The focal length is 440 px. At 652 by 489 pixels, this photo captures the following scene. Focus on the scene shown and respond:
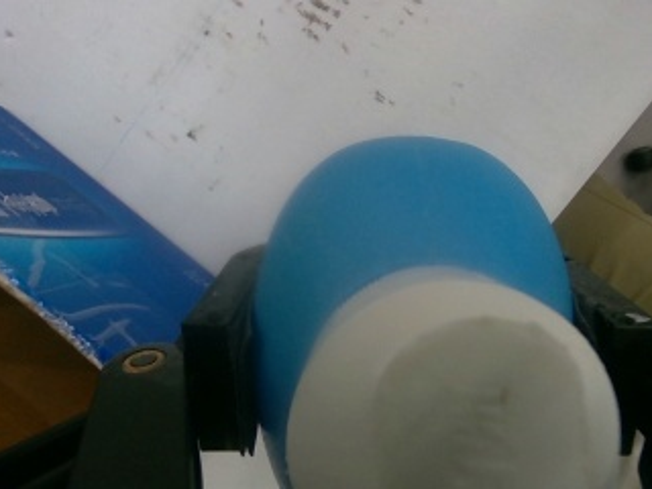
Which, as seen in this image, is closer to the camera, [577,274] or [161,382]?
[161,382]

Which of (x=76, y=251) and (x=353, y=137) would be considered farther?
(x=353, y=137)

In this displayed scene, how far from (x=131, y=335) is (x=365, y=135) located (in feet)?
0.69

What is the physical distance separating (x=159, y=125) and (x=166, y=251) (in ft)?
0.32

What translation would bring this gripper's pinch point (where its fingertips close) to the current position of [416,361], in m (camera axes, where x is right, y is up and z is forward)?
(-0.006, -0.007, -0.057)

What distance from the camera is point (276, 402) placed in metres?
0.08

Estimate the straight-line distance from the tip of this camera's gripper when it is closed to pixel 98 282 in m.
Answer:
0.18

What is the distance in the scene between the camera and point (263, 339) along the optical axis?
0.274 ft

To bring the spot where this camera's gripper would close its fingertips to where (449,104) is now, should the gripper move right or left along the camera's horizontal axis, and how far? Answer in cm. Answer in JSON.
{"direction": "right", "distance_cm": 7.6}

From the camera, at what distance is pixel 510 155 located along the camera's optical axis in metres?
0.33

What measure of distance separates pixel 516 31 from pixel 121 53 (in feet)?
0.97

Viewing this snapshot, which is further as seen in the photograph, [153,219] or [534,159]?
[153,219]

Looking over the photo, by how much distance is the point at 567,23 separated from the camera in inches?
12.39

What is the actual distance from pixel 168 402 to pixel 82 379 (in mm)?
290

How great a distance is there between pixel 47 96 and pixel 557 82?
1.266 feet

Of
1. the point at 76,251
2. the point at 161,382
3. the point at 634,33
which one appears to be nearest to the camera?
the point at 161,382

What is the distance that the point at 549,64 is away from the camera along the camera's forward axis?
318 mm

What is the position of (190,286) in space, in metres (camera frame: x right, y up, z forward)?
(-0.090, -0.028, 0.304)

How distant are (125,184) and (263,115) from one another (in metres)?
0.12

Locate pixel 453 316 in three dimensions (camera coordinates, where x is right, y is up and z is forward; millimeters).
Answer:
(16, -9, 56)

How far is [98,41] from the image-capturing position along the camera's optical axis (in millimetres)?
343

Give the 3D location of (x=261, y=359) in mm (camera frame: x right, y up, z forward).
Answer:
(-12, -21, 83)

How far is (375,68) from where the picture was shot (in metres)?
0.33

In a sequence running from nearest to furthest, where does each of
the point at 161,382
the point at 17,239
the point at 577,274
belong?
the point at 161,382 → the point at 577,274 → the point at 17,239

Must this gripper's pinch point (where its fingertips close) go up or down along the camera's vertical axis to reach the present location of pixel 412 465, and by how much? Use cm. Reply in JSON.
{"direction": "down", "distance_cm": 2.0}

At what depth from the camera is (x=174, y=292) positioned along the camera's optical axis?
0.915 feet

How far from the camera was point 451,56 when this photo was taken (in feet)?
1.06
